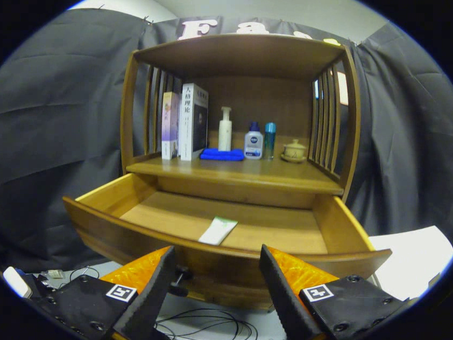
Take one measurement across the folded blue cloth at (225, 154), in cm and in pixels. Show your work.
True size ≈ 13.6 cm
Endpoints: (200, 154), (243, 155)
Size in pixels = √((243 − 200)² + (155 − 154)²) = 43 px
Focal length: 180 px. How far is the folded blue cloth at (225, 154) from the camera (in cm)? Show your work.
Distance from the camera = focal length × true size ÷ size in pixels = 180 × 13.6 ÷ 43 = 56.9 cm
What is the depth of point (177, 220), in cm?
40.3
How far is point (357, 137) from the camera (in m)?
0.26
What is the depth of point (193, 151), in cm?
53.5
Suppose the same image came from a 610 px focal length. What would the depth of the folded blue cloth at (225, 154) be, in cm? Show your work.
Distance from the camera = focal length × true size ÷ size in pixels = 610 × 13.6 ÷ 43 = 192.9 cm
